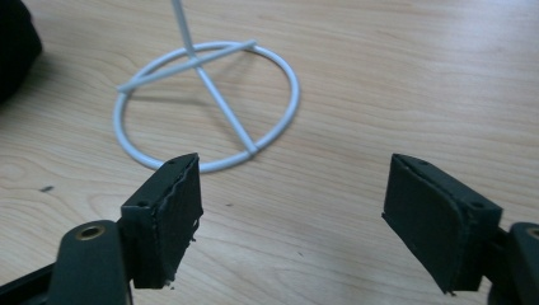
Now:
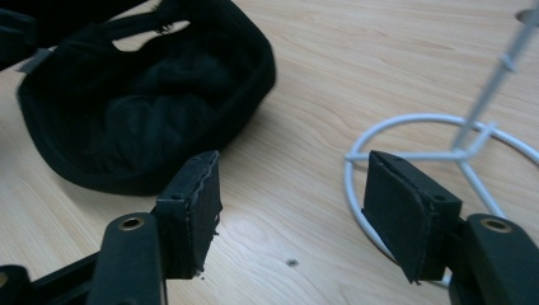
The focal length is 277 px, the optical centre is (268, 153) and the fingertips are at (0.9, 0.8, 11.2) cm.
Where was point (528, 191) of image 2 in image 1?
[269, 88]
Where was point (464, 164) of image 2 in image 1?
[199, 70]
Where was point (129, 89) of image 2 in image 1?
out of view
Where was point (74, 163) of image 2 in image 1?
out of view
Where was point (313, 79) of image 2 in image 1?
[103, 29]
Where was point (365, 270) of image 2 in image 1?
[116, 178]
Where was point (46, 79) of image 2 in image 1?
out of view
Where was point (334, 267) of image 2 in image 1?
[88, 182]
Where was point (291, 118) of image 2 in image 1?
[79, 67]
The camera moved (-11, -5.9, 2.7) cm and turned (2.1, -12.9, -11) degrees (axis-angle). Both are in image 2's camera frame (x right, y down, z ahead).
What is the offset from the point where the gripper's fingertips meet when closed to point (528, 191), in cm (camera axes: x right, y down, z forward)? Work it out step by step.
In image 1: (269, 88)
Lens distortion: small
Without the rotation = (269, 88) rotated by (-2.1, 12.9, 11) degrees = (344, 104)
Shift in x = 344 - 528 = -184 px
Pixels from centre = 344 - 268 = 76 px
Depth = (focal length * move right - pixels from centre * move ahead) / shift = (277 * (-11) - 76 * 2.7) / (-184) = (-3047 - 205.2) / (-184) = -3252.2 / (-184) = 17.7 cm
Right of the camera: about 16.8 cm
Down from the camera: about 2.5 cm
Offset = (right, down, depth) - fingertips = (16.8, 2.5, 17.7) - (0.9, 0.8, 11.2) = (15.9, 1.7, 6.5) cm
If I closed now, would that point be between the fingertips? no
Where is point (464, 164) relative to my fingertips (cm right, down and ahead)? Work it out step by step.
In image 1: (199, 70)
Lens distortion: small
Without the rotation = (199, 70) rotated by (-2.1, 12.9, 11) degrees = (278, 77)
Shift in x = 278 - 464 = -186 px
Pixels from centre = 278 - 268 = 10 px
Depth = (focal length * move right - pixels from centre * move ahead) / shift = (277 * (-11) - 10 * 2.7) / (-186) = (-3047 - 27) / (-186) = -3074 / (-186) = 16.5 cm
Right of the camera: about 11.8 cm
Down from the camera: about 0.7 cm
Offset = (right, down, depth) - fingertips = (11.8, 0.7, 16.5) - (0.9, 0.8, 11.2) = (10.9, -0.1, 5.3) cm
If I closed now, would that point be between the fingertips? no
